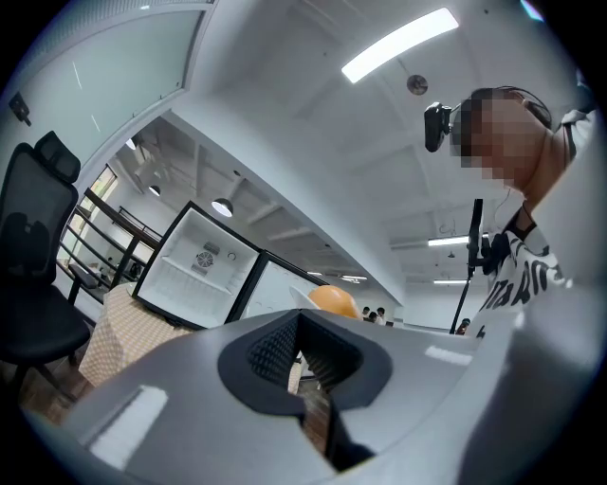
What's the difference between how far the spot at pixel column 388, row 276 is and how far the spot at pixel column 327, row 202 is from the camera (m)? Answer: 1.31 meters
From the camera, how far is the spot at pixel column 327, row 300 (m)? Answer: 0.19 meters
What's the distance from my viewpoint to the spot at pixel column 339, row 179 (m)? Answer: 2.55 meters
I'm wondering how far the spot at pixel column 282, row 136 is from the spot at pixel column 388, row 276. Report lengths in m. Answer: 4.11 meters
